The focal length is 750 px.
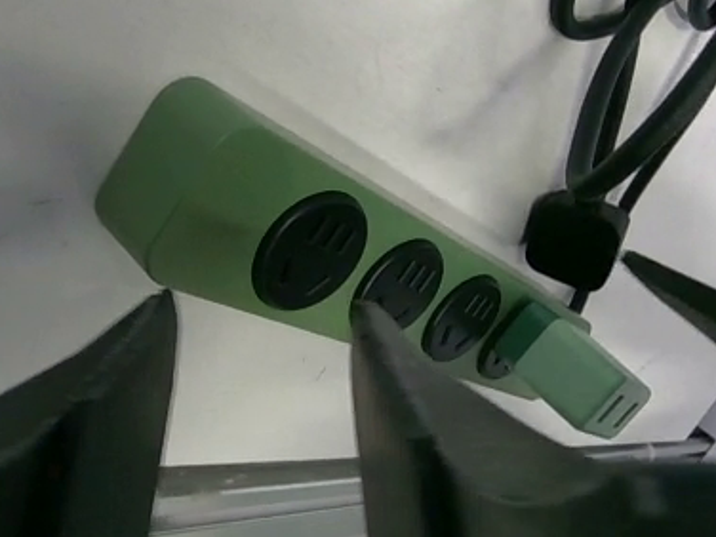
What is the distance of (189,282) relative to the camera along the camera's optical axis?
179 millimetres

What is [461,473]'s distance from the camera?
6.7 centimetres

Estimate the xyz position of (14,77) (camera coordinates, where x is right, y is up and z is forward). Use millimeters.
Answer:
(-75, 41, 154)

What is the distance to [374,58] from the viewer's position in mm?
218

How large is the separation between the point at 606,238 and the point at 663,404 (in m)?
0.366

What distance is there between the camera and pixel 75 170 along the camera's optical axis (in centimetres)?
17.5

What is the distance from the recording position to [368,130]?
0.233 metres

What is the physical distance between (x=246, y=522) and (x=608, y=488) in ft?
0.967

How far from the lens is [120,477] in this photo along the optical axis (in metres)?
0.097

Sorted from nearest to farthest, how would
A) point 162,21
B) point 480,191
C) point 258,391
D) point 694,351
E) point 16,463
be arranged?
point 16,463 → point 162,21 → point 258,391 → point 480,191 → point 694,351

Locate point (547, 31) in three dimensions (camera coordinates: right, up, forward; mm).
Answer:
(66, 83, 263)

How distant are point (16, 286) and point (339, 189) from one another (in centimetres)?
8.7

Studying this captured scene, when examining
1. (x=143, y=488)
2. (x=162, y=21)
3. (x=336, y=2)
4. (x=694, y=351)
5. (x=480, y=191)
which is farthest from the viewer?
(x=694, y=351)

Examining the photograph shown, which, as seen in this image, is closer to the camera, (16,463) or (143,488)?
(16,463)

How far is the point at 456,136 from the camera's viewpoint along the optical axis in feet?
0.864

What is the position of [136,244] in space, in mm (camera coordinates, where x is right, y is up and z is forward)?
(-52, 6, 170)

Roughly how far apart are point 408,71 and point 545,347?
0.116 m

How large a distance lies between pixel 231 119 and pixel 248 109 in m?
0.018

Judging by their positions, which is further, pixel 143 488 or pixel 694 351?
pixel 694 351

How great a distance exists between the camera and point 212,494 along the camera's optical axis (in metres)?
0.284

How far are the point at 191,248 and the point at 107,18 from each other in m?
0.056

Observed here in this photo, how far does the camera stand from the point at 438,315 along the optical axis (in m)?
0.260

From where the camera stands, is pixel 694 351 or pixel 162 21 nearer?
pixel 162 21
